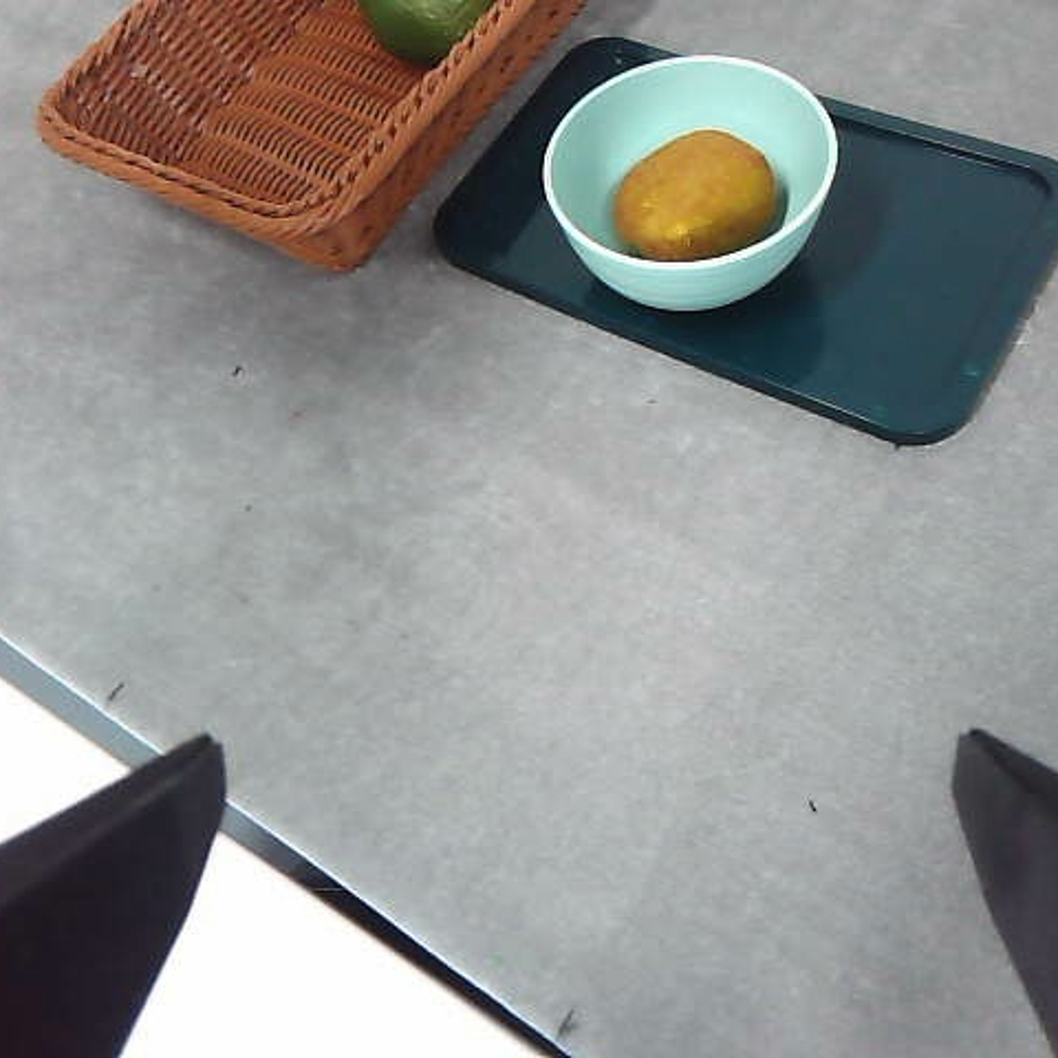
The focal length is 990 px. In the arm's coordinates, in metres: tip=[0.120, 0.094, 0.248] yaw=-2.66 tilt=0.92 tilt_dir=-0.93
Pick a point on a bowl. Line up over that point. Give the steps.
Bowl: pixel (803, 179)
Spot straight below the gripper: (726, 984)
Offset right in the image ≈ 0.054 m
Offset up in the image ≈ 0.306 m
Image right, in the arm's axes = (cos(yaw), sin(yaw)) = (cos(-2.66), sin(-2.66)) = (-0.886, -0.463)
Image up, in the arm's axes = (-sin(yaw), cos(yaw)) = (0.463, -0.886)
Move = offset right × image right + offset up × image up = 0.054 × (-0.886, -0.463) + 0.306 × (0.463, -0.886) = (0.094, -0.296) m
New position = tip + move = (0.120, 0.094) + (0.094, -0.296) = (0.214, -0.202) m
Length of the move = √(0.094² + (-0.296)²) = 0.311 m
Already lined up (within 0.02 m)? 0.311 ≥ 0.02, so no
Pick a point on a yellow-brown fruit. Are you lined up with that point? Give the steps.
Yellow-brown fruit: pixel (697, 197)
Spot straight below the gripper: (726, 984)
Offset right in the image ≈ 0.009 m (as if seen from straight overhead; perspective puts the point's pixel left of the landing spot)
Offset up in the image ≈ 0.294 m
Image right, in the arm's axes = (cos(yaw), sin(yaw)) = (cos(-2.66), sin(-2.66)) = (-0.886, -0.463)
Image up, in the arm's axes = (-sin(yaw), cos(yaw)) = (0.463, -0.886)
Move = offset right × image right + offset up × image up = 0.009 × (-0.886, -0.463) + 0.294 × (0.463, -0.886) = (0.128, -0.265) m
New position = tip + move = (0.120, 0.094) + (0.128, -0.265) = (0.248, -0.171) m
Length of the move = √(0.128² + (-0.265)²) = 0.294 m
Lined up (within 0.02 m)? 0.294 ≥ 0.02, so no
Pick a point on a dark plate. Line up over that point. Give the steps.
Dark plate: pixel (946, 265)
Spot straight below the gripper: (726, 984)
Offset right in the image ≈ 0.112 m
Offset up in the image ≈ 0.284 m
Image right, in the arm's axes = (cos(yaw), sin(yaw)) = (cos(-2.66), sin(-2.66)) = (-0.886, -0.463)
Image up, in the arm's axes = (-sin(yaw), cos(yaw)) = (0.463, -0.886)
Move = offset right × image right + offset up × image up = 0.112 × (-0.886, -0.463) + 0.284 × (0.463, -0.886) = (0.032, -0.303) m
New position = tip + move = (0.120, 0.094) + (0.032, -0.303) = (0.152, -0.209) m
Length of the move = √(0.032² + (-0.303)²) = 0.305 m
Already lined up (within 0.02 m)? 0.305 ≥ 0.02, so no
